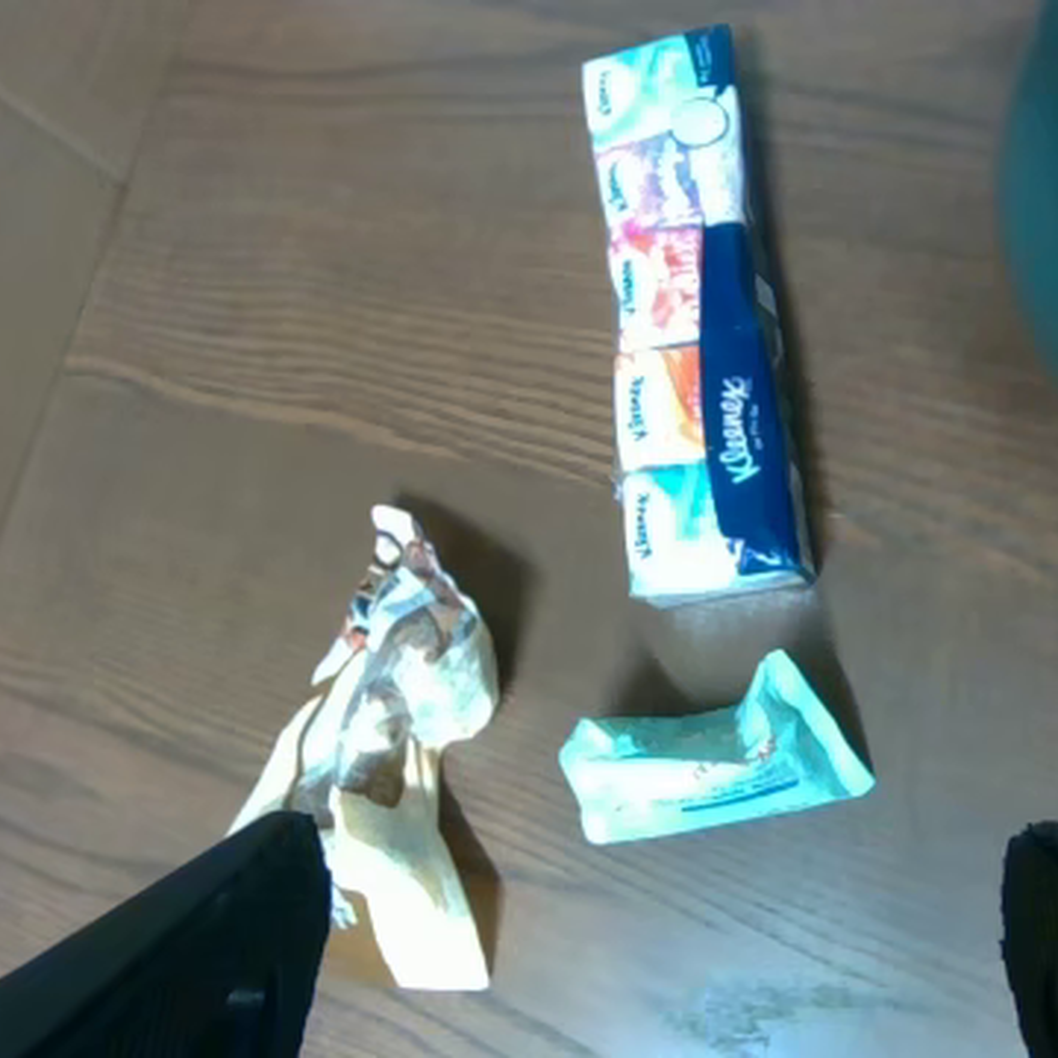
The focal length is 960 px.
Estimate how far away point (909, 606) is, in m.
0.42
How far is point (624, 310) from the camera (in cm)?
42.3
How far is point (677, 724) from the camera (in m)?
0.42
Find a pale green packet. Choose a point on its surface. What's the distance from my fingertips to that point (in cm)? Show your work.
Where the fingertips would meet: at (655, 868), depth ≈ 9.5 cm
Pale green packet: at (747, 762), depth ≈ 37.5 cm
Forward = object depth − fingertip depth = 37.5 − 9.5 = 28.0 cm
Right of the fingertips ≈ 3.3 cm
Down from the fingertips ≈ 5.8 cm
Straight-line distance = √(forward² + right² + down²) = √(28.0² + 3.3² + 5.8²) = 28.8 cm
